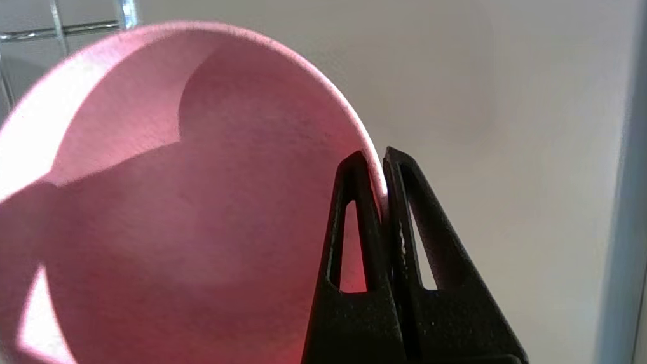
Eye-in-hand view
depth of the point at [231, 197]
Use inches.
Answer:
6.9 in.
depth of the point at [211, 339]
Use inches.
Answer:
6.7 in.
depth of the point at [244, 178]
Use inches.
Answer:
6.8 in.
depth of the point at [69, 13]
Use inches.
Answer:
11.8 in.
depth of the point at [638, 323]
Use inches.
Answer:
9.3 in.
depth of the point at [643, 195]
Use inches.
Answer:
8.7 in.
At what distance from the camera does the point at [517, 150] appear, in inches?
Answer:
9.3 in.
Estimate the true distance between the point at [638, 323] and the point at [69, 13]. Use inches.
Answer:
16.9 in.
